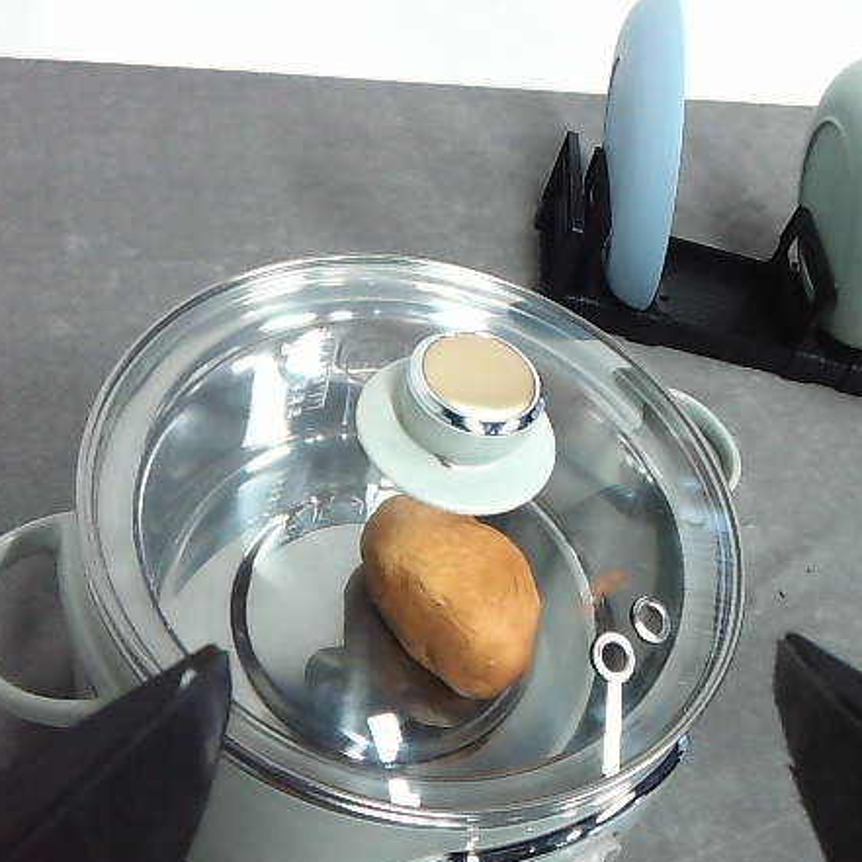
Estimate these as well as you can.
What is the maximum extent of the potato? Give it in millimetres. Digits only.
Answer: 88
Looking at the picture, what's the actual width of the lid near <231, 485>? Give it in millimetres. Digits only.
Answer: 236
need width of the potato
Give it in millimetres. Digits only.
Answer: 61
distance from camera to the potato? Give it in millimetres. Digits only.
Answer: 351
